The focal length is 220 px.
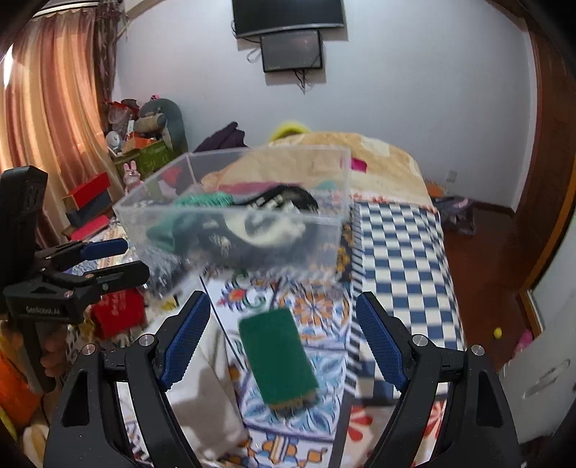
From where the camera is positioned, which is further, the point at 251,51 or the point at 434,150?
the point at 434,150

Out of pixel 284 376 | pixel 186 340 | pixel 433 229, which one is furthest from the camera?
pixel 433 229

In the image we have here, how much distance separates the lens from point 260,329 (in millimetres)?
132

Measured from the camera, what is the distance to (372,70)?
1065 millimetres

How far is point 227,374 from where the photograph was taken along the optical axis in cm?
13.4

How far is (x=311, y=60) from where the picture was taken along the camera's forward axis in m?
1.07

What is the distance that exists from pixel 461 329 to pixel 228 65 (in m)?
1.82

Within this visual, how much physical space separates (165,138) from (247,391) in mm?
1865

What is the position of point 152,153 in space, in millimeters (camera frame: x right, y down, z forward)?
(-971, -643, 1391)

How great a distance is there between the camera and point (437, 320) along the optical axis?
5.69 inches

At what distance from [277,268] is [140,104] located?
224.3cm

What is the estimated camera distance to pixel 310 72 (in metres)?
1.18

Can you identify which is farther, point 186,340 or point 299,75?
point 299,75

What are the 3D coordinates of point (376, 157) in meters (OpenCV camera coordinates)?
(0.341, -0.293, 0.711)

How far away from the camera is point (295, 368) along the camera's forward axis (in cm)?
11.3

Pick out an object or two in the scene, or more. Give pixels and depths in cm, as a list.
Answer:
- wall screen (292, 50): 105.1 cm
- sponge (277, 356): 11.9 cm
- bed (396, 252): 21.2 cm

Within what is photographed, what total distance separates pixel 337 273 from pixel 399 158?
0.71 meters

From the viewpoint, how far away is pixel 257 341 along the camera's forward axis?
0.417 ft
